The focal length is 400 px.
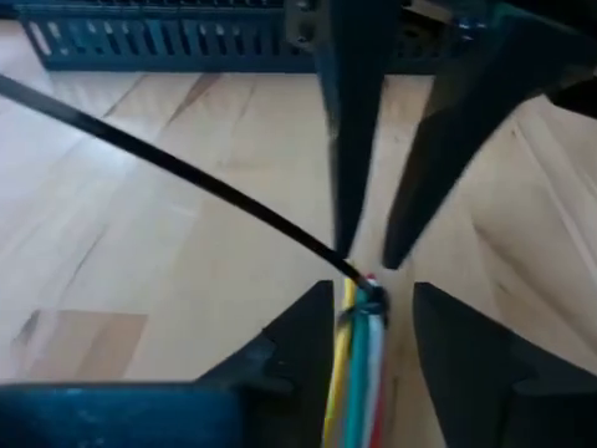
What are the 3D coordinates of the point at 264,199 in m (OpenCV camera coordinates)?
(-0.017, -0.013, 0.214)

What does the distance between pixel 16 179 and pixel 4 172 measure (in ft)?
0.04

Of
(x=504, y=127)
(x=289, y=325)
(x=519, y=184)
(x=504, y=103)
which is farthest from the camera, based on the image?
(x=504, y=127)

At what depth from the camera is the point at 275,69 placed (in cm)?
32.9

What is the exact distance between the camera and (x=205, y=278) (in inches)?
7.00

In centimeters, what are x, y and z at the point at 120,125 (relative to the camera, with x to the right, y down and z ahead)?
(-11.7, -6.5, 27.8)

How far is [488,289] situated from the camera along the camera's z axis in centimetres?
16.5

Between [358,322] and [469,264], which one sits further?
[469,264]

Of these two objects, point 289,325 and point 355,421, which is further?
point 355,421

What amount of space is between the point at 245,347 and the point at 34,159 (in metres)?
0.24

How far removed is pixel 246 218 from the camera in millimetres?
204

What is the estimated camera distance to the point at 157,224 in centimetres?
20.4

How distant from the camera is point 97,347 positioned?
157 mm

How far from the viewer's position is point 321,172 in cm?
23.1

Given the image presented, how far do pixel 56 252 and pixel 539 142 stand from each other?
0.28 m

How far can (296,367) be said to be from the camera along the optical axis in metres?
0.06

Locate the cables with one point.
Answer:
(360, 361)

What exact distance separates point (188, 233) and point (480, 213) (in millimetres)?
146
